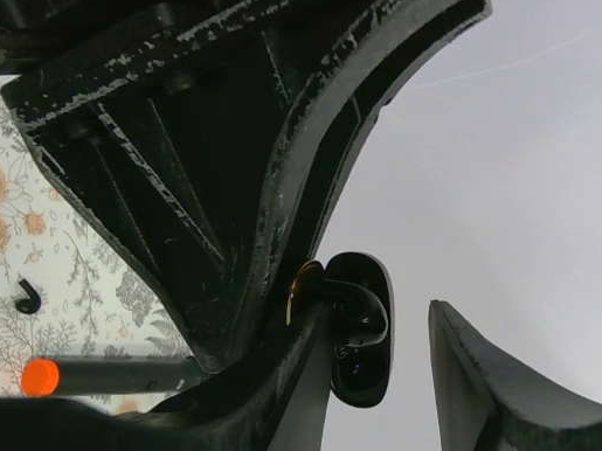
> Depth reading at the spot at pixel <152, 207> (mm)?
134
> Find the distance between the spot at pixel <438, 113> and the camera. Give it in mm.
683
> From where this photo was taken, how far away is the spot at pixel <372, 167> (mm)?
711
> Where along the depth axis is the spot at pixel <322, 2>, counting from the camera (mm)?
90
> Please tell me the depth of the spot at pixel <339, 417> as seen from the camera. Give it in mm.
674
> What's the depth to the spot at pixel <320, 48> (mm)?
95
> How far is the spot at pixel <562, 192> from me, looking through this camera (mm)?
595
